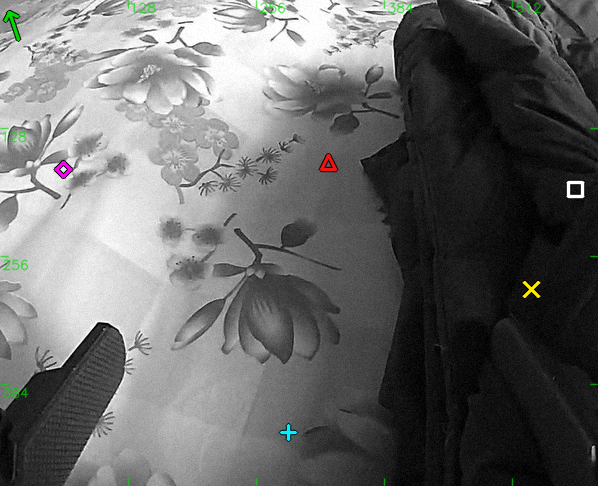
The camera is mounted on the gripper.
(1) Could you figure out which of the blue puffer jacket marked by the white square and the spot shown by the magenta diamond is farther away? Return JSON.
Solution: {"estimate": "spot shown by the magenta diamond"}
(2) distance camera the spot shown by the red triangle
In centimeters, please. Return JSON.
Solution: {"estimate_cm": 25.0}
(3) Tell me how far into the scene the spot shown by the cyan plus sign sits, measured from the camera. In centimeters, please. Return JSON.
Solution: {"estimate_cm": 14.9}
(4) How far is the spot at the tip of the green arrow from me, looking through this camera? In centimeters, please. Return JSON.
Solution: {"estimate_cm": 100.7}
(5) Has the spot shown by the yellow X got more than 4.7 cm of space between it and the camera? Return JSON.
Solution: {"estimate": true}
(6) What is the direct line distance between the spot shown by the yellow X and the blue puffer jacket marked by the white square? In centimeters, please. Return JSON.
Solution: {"estimate_cm": 3.5}
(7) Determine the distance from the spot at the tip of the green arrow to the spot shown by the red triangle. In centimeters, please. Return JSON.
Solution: {"estimate_cm": 136.9}
